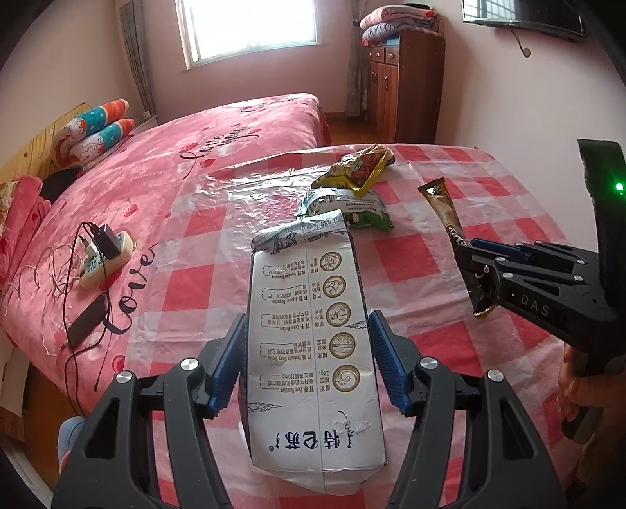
Where in the image do you see the brown wooden cabinet, and how far from the camera (in millimeters)?
(403, 84), 1098 mm
Locate the stick pack with one point.
(446, 215)
So how far away from us is the surface at (498, 141) in this picture?
Roughly 736 mm.
Find the pink bed. Give the pixel, then the depth in millimeters.
(196, 153), 716 mm
